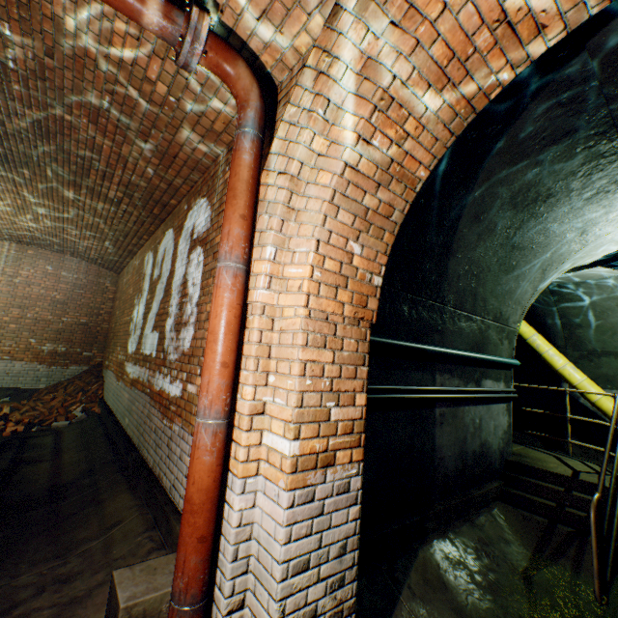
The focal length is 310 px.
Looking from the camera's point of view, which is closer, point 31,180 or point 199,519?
point 199,519

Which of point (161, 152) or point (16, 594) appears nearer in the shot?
point (16, 594)

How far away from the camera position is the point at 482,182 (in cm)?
336

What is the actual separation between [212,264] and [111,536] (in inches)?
111

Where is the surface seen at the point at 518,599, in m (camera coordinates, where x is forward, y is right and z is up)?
(3.10, 2.09, -2.91)

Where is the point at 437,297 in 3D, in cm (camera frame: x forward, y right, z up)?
(404, 169, 15)

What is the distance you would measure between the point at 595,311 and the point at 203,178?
9.73 metres

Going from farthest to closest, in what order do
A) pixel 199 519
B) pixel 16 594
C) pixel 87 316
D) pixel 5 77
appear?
pixel 87 316 > pixel 5 77 > pixel 16 594 > pixel 199 519

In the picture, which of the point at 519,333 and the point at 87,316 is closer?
the point at 519,333

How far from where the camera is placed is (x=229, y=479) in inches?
78.9

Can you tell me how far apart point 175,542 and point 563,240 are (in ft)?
20.5

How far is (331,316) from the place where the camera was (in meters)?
2.11

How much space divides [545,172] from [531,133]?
71 centimetres

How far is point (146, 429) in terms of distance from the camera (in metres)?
4.27

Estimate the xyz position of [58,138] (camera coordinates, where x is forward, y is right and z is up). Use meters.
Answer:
(4.09, -3.32, 2.26)

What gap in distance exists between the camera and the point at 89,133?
3896 millimetres

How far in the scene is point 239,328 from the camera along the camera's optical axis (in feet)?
6.79

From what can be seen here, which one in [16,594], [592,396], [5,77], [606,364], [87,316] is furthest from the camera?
[87,316]

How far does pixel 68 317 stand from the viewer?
9.55 meters

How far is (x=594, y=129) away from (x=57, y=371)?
1265cm

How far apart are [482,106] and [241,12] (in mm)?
1816

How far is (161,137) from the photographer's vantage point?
3.66 metres

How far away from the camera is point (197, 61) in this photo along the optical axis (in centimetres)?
207
